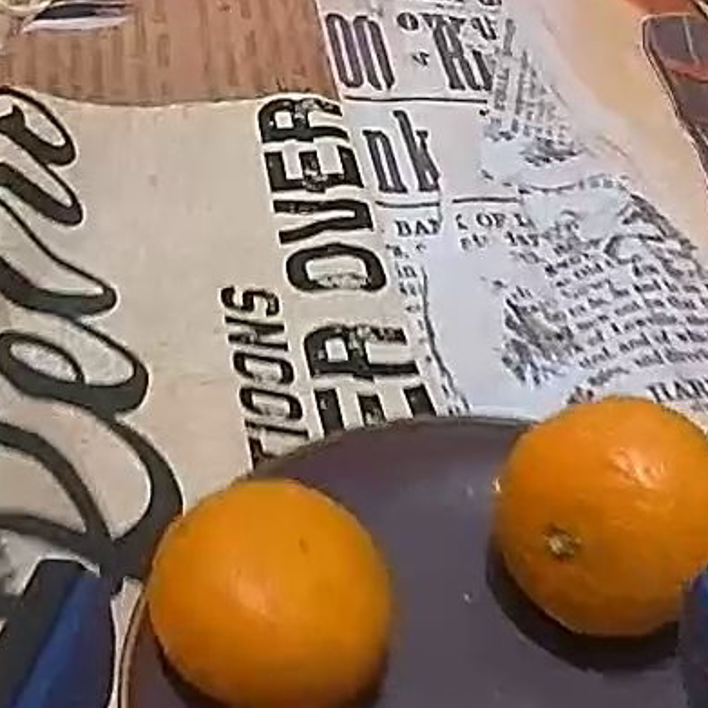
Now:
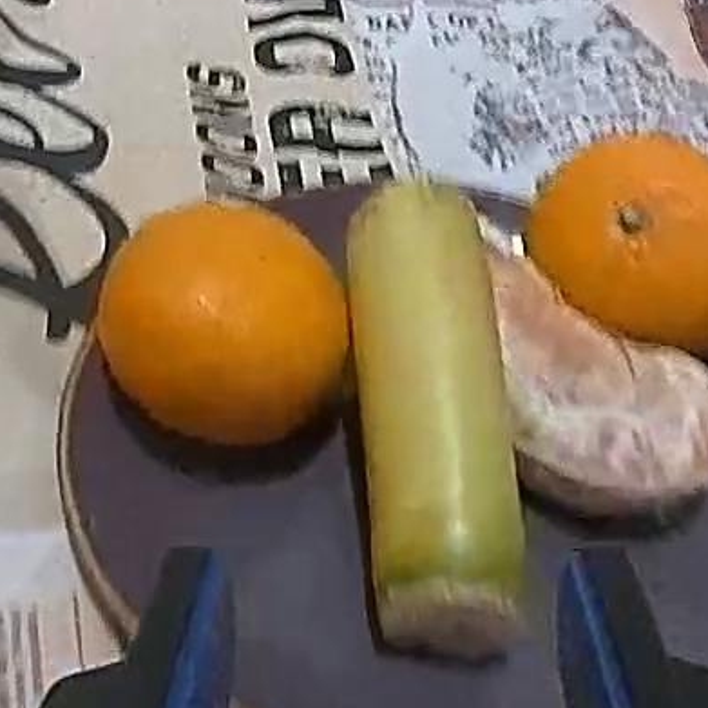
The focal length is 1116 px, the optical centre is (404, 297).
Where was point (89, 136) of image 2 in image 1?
[128, 370]
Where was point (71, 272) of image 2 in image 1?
[119, 522]
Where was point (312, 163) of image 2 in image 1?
[349, 390]
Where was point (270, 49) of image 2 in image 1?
[302, 265]
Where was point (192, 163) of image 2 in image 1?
[231, 398]
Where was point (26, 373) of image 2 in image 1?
hidden
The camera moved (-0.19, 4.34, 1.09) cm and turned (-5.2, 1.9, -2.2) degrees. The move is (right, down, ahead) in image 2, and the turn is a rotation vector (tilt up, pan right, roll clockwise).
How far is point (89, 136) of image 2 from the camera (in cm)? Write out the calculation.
Match in image 1: (128, 370)
Lens distortion: too large to triangulate
Depth by eye ≈ 37.7 cm
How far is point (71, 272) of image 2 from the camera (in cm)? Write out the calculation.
Match in image 1: (119, 522)
Lens distortion: too large to triangulate
Depth by eye ≈ 32.0 cm
